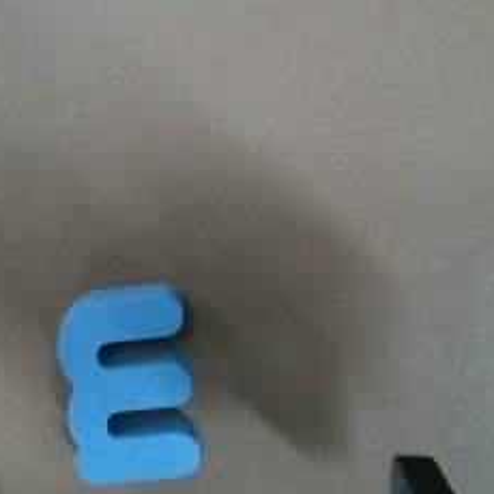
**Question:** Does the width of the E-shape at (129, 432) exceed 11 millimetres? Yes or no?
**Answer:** Yes

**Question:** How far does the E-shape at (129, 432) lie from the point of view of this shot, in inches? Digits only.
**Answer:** 6.3

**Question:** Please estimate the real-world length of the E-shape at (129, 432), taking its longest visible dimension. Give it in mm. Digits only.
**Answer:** 37

